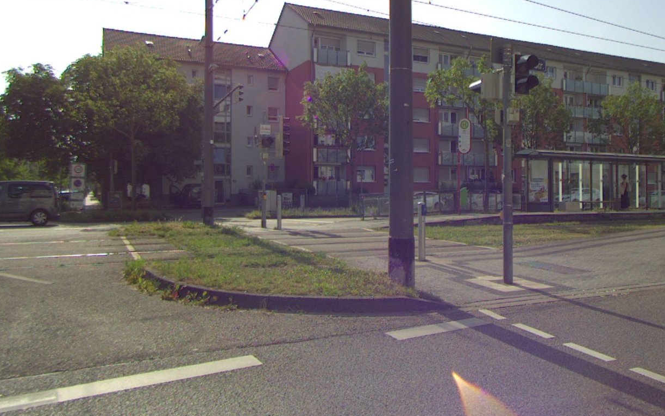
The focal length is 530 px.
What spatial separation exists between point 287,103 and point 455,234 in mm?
35702

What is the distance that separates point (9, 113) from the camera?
112 feet

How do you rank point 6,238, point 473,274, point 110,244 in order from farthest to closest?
point 6,238 → point 110,244 → point 473,274

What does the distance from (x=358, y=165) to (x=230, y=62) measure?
14.3 m

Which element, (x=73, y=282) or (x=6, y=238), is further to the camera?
(x=6, y=238)

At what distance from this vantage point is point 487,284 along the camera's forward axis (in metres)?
7.59

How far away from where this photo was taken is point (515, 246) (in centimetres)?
1126

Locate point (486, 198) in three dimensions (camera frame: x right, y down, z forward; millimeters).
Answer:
(6461, -407, 22205)

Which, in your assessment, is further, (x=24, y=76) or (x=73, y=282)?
(x=24, y=76)

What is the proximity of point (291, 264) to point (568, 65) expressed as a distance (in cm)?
5738

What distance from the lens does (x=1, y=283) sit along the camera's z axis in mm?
7900

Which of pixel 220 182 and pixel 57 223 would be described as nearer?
pixel 57 223

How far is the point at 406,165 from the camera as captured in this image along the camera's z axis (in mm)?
6818

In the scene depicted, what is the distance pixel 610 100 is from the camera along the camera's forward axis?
1613 inches

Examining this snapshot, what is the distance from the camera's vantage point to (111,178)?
35.0 m

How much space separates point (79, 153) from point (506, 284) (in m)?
31.0

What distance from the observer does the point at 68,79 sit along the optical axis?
3686 cm

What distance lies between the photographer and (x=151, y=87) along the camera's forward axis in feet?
107

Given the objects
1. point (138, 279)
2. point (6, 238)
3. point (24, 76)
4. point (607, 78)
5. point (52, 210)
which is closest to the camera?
point (138, 279)

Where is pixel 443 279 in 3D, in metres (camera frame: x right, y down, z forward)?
(1.64, 1.01, 7.85)

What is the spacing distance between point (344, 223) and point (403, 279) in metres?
11.0

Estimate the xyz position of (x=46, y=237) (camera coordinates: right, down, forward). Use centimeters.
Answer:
(-788, 75, 1518)

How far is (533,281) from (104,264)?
7099 mm
